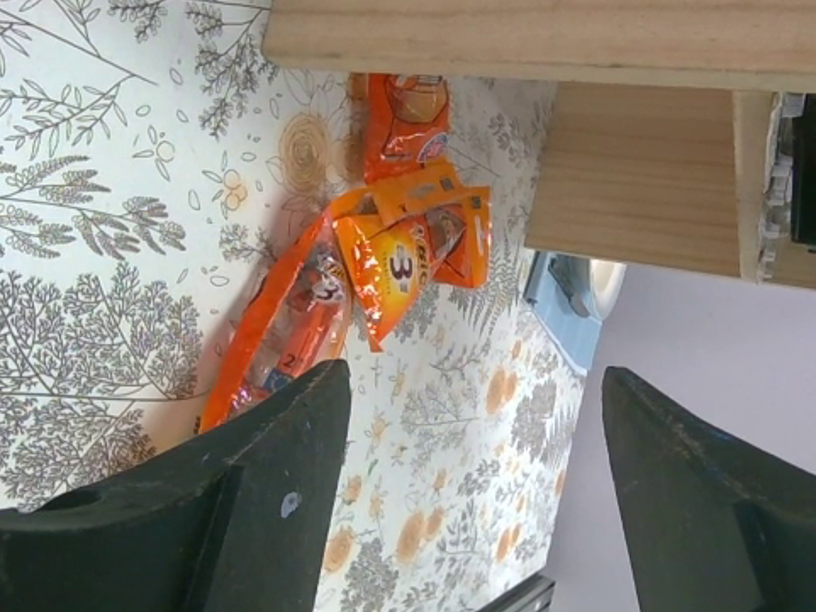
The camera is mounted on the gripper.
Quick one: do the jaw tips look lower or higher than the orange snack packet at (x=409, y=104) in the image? Lower
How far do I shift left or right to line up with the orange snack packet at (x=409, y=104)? 1.6 inches left
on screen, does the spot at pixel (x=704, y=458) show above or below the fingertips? Below
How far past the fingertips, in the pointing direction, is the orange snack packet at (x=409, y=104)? Around 9.3 inches
